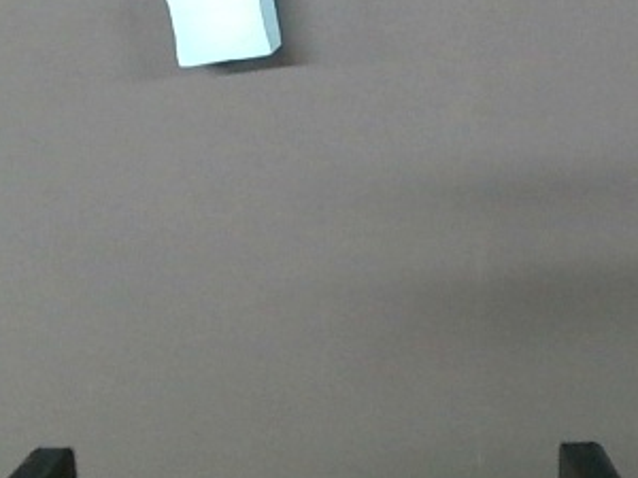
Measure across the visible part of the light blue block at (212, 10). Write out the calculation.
Real size ≈ 6.2 cm
Edge pixels: (173, 17), (274, 0)
Apparent size = √((274 - 173)² + (17 - 0)²) = 102 px
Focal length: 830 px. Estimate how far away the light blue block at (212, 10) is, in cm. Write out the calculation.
Depth = focal length × real size / apparent size = 830 × 6.2 / 102 = 50.5 cm
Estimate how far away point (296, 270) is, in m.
0.60
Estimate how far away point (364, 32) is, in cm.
55.7
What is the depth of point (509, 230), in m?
0.59
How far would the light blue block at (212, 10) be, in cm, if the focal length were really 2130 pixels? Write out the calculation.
Depth = focal length × real size / apparent size = 2130 × 6.2 / 102 = 129.5 cm
